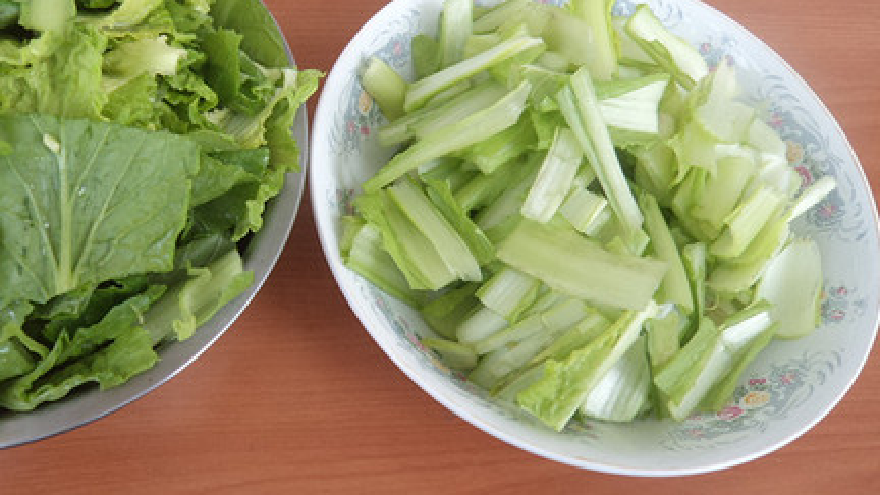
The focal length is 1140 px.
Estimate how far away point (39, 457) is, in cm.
43.4
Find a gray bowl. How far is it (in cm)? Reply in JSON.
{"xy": [80, 400], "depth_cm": 39.3}
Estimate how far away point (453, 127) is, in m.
0.465
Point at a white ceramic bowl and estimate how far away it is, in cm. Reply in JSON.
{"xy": [775, 371], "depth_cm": 45.5}
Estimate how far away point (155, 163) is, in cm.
39.4
